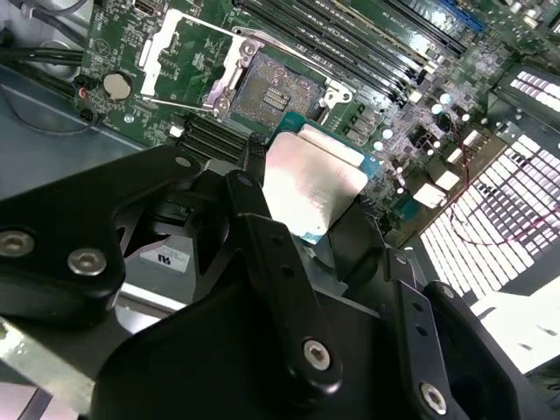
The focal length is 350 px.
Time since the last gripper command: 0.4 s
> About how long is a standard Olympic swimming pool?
A standard Olympic swimming pool is 50 metres long.
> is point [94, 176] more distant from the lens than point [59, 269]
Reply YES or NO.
YES
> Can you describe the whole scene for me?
A green motherboard fills the upper part of the view, with a processor socket framed by metal, a round coin-cell battery and rows of long black slots. Your black gripper, fastened with silver screws, reaches in from below and holds a shiny flat piece with a green edge. Bright slatted light shows on the right, and some dark cables run along the left.
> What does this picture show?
It shows your black gripper holding a flat, metallic-looking piece with a green edge above a green computer motherboard.
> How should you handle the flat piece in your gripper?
Hold it gently by its edges and keep it level, without pressing on its faces.
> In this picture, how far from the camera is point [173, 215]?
10.2 cm.
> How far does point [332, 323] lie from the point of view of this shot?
Roughly 8.0 cm.
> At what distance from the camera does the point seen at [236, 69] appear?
It's roughly 25.7 cm from the lens.
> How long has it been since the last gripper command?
It has been 0.4 seconds since the last gripper command.
